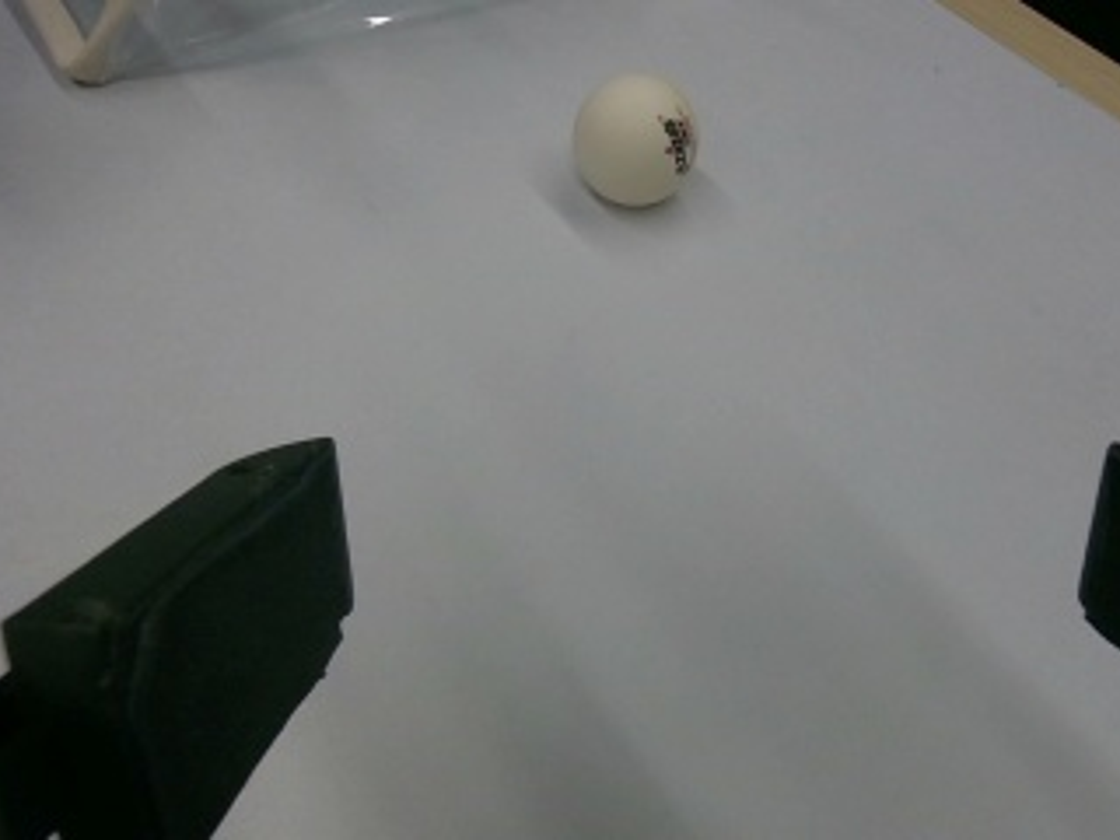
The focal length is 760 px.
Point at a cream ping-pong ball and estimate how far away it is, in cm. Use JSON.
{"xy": [638, 124], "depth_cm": 22.3}
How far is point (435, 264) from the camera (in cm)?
22.2
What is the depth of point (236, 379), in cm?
19.0
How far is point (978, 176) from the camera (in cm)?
28.8
